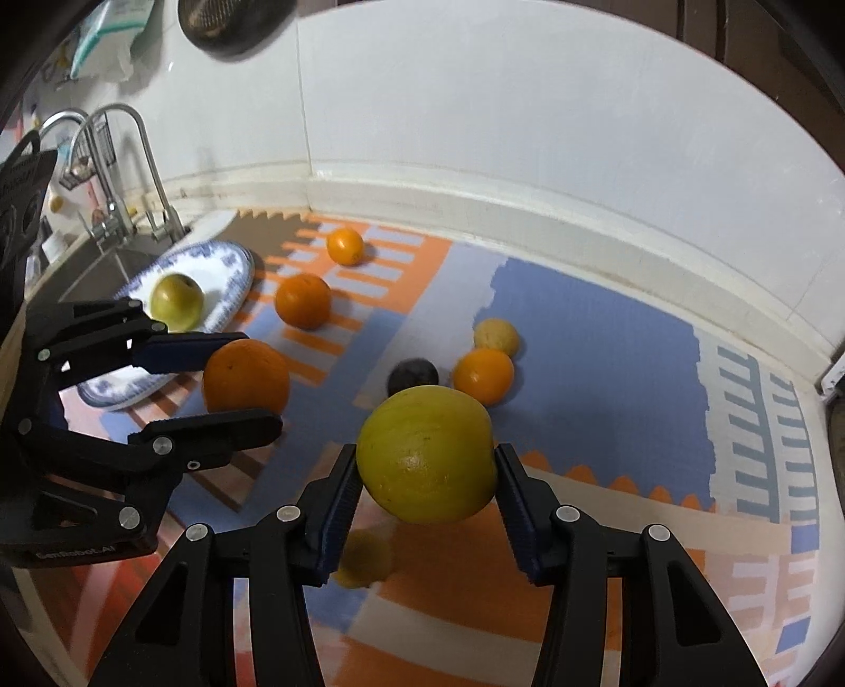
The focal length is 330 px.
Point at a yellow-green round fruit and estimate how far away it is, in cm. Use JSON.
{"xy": [426, 466], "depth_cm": 8.6}
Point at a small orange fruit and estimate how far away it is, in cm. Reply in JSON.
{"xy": [303, 296], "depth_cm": 19.7}
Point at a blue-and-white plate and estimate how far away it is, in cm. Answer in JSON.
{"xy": [221, 268], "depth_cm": 26.0}
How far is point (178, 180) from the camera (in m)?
0.383
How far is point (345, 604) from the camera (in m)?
0.113
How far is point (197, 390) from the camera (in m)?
0.182
